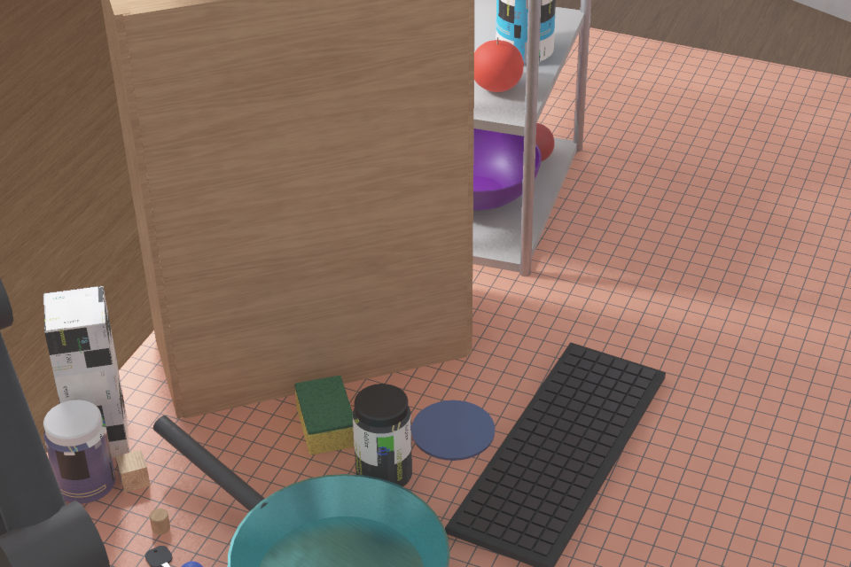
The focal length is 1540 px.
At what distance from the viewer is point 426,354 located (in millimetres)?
1955

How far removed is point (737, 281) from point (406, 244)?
1.698ft

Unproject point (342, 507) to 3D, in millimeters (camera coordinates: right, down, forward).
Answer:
(-95, 256, 1757)

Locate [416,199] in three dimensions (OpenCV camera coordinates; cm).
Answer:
(-1.1, -9.8, 180.1)

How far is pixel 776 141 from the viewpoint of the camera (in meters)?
2.36

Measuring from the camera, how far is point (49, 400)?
318.9 centimetres

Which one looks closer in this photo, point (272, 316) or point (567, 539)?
point (567, 539)

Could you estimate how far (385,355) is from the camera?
1.93m

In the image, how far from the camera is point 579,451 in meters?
1.82

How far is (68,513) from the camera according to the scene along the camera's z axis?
1102 mm

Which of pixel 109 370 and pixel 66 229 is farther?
pixel 66 229

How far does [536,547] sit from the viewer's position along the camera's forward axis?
1701 millimetres

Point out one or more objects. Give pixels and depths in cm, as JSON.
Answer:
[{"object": "sponge", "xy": [324, 415], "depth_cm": 183.8}, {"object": "box", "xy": [86, 357], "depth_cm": 174.1}]

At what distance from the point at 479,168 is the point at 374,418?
65.9 centimetres

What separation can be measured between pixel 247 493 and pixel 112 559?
0.547 ft

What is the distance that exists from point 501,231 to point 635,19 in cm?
241.0

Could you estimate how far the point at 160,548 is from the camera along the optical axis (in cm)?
172.4

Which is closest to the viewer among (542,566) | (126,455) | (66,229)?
(542,566)
